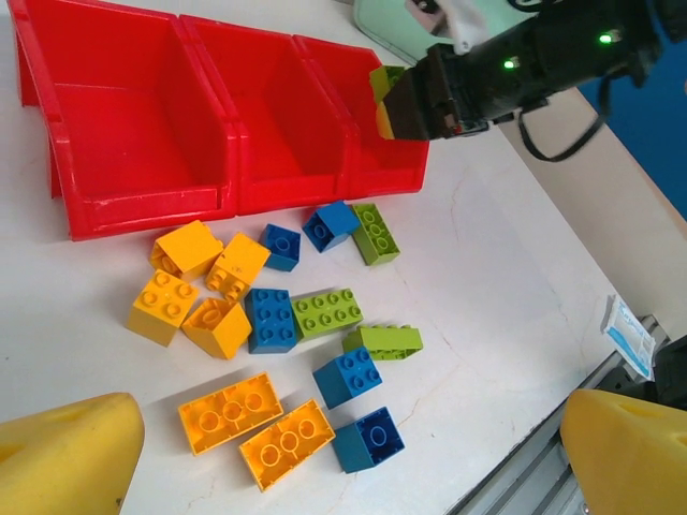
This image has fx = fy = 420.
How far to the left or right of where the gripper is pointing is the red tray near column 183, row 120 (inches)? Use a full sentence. The lateral move that lines the hand up with the red tray near column 183, row 120 is 5.7 inches left.
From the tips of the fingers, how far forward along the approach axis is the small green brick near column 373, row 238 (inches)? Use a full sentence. The fingertips would draw even with the small green brick near column 373, row 238 after a forward move of 12.9 inches.
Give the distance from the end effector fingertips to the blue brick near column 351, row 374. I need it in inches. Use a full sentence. Measured from the fingertips, the blue brick near column 351, row 374 is 8.9 inches away.
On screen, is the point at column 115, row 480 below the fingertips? Yes.
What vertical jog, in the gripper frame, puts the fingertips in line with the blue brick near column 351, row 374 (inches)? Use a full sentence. The TCP, moving up or down in the end effector's frame to center on the blue brick near column 351, row 374, needs to go 5.6 inches down.
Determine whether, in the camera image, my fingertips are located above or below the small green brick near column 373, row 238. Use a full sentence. The fingertips appear below the small green brick near column 373, row 238 in the camera image.
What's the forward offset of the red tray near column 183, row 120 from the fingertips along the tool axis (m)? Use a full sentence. Projected onto the approach axis, the distance from the fingertips to the red tray near column 183, row 120 comes to 0.310 meters.
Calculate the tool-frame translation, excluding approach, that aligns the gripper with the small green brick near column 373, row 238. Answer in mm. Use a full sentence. To center the small green brick near column 373, row 238 on the tool axis, the gripper moves 25 millimeters right and 98 millimeters down.
